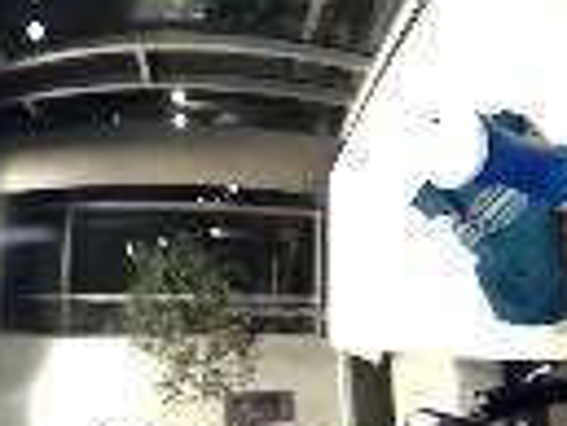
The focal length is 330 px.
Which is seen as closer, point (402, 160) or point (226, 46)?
point (402, 160)

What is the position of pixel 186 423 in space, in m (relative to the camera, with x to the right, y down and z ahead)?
(-0.892, 1.594, 2.410)

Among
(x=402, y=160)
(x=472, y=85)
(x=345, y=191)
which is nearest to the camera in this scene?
(x=472, y=85)

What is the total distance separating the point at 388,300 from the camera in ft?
2.825

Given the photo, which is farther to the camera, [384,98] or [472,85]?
[384,98]

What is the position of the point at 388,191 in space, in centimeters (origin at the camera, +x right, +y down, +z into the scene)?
(29.6, -7.1, 95.2)

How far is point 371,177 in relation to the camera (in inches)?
44.19

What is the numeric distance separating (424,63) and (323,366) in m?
2.576

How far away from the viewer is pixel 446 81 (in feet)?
2.306

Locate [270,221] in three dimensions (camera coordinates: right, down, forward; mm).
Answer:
(-138, 85, 3566)

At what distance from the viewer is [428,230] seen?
0.693 m

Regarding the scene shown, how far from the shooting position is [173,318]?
2.162 meters

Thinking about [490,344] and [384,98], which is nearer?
[490,344]

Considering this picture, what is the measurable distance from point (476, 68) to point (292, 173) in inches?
94.22

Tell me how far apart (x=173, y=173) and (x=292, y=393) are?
203.6 centimetres

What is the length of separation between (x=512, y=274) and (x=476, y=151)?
0.286 meters

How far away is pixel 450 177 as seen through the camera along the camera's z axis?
19.9 cm

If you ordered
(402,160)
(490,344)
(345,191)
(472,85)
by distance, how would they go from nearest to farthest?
1. (490,344)
2. (472,85)
3. (402,160)
4. (345,191)

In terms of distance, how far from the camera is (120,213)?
11.004 ft

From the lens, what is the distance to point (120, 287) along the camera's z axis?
3086 mm

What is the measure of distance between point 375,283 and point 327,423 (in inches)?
86.67

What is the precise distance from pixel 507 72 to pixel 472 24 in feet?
0.702

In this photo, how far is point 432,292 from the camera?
25.06 inches
